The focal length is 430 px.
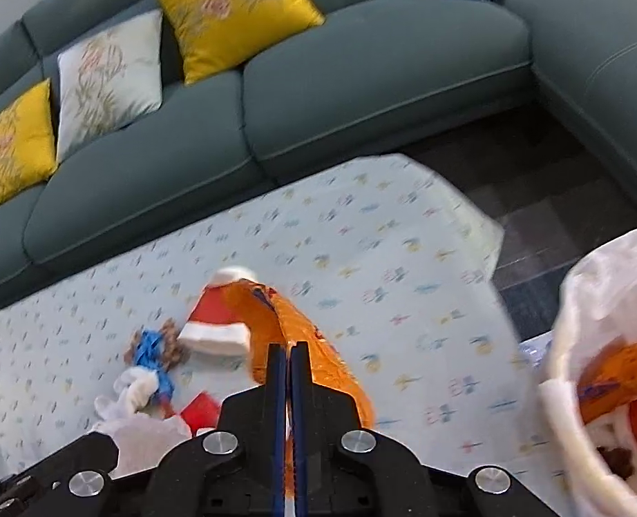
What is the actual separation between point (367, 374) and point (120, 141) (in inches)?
38.70

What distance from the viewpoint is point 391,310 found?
15.57 inches

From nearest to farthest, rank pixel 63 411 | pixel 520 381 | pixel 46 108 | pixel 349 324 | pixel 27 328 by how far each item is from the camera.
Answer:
pixel 520 381 < pixel 349 324 < pixel 63 411 < pixel 27 328 < pixel 46 108

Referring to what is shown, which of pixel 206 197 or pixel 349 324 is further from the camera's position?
pixel 206 197

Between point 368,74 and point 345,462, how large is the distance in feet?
2.935

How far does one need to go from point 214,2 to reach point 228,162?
1.772ft

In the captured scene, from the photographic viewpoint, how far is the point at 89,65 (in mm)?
1082

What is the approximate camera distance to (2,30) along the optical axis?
1.188 meters

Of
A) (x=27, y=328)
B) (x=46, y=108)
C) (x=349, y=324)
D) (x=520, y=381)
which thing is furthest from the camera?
(x=46, y=108)

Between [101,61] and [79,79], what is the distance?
0.099m

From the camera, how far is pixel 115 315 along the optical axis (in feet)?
1.739

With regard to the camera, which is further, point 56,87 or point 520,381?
point 56,87

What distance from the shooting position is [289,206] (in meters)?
0.548

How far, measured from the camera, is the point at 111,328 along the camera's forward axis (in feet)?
1.692

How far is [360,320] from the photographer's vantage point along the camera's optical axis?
40.1 cm

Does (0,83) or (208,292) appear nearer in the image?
(208,292)

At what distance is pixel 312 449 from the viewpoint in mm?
81

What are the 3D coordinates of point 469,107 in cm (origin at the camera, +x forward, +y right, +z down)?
(90.7, 35.4, -34.7)

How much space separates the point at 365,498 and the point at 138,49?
133.6cm

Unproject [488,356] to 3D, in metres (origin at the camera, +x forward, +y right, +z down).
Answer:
(0.332, 0.142, 0.081)

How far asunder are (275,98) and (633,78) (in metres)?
0.742

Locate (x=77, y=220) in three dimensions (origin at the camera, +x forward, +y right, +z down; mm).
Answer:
(964, -609, -96)

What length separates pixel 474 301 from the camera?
1.212ft
